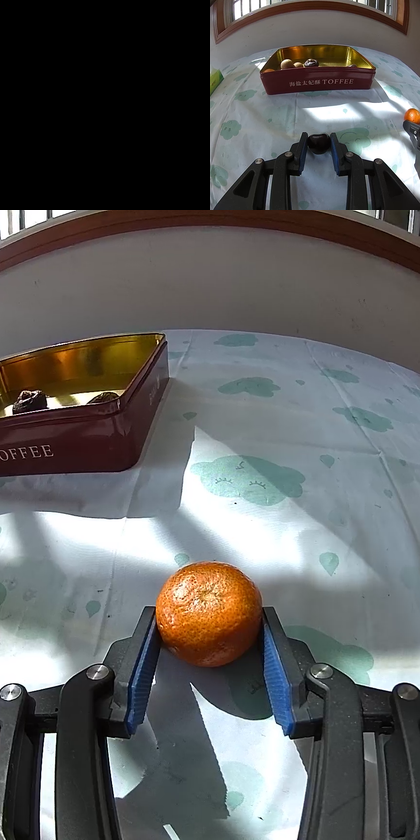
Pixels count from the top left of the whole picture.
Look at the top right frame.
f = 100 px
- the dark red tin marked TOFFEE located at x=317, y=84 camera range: 7.2 inches
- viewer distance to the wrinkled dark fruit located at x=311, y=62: 9.2 inches
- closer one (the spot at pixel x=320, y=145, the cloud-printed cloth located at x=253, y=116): The spot at pixel x=320, y=145
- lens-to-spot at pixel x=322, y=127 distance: 5.5 inches
